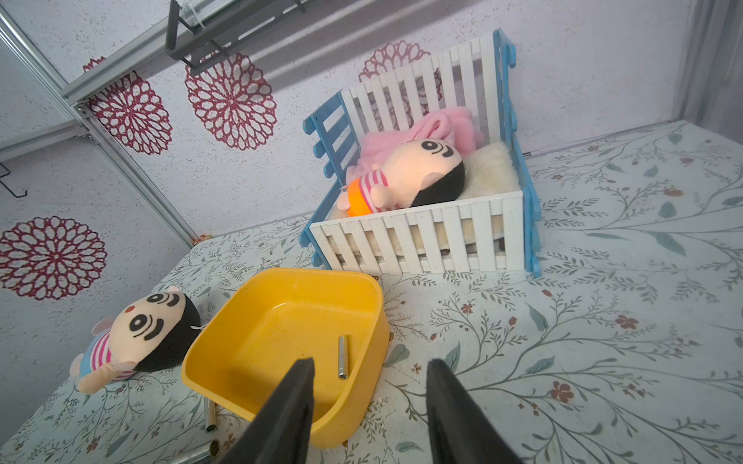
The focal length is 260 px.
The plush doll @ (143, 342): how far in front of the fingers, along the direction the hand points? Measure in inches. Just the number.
7.7
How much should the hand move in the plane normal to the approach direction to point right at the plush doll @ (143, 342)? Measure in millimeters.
left 319, down 212
